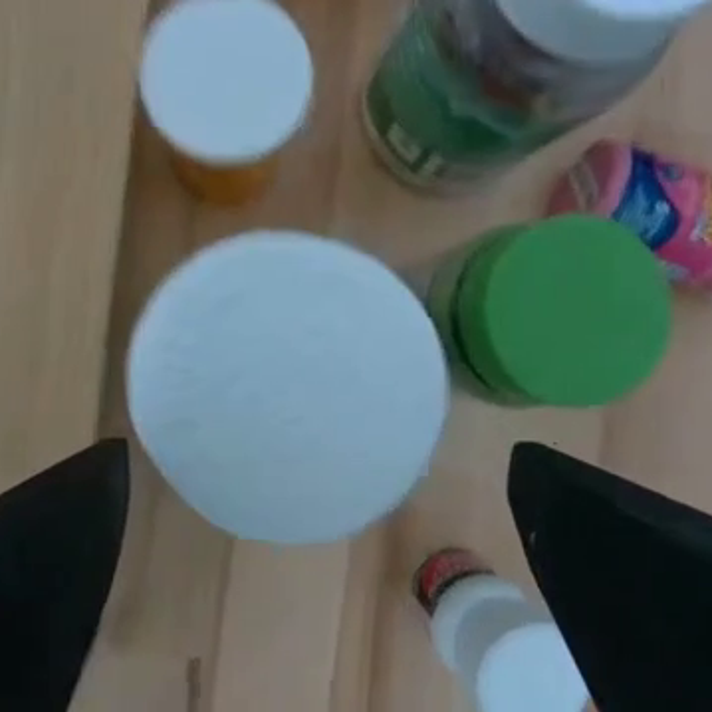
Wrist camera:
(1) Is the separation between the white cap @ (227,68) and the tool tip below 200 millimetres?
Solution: Yes.
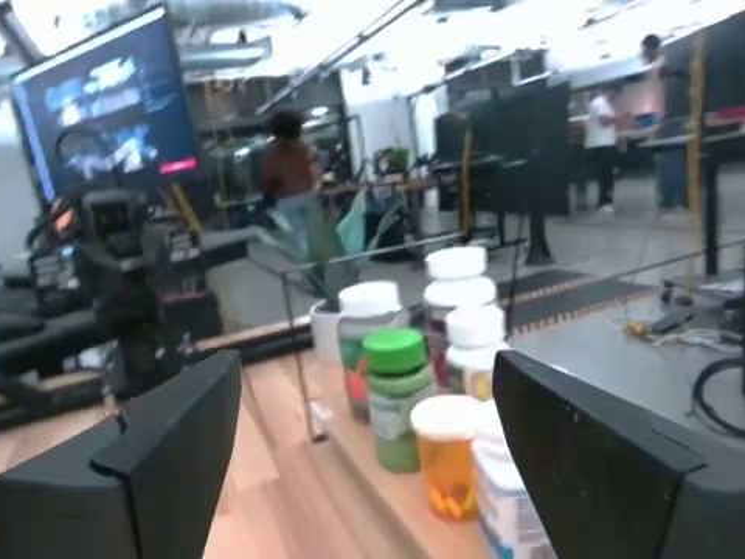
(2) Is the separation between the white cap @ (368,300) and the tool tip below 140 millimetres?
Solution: No.
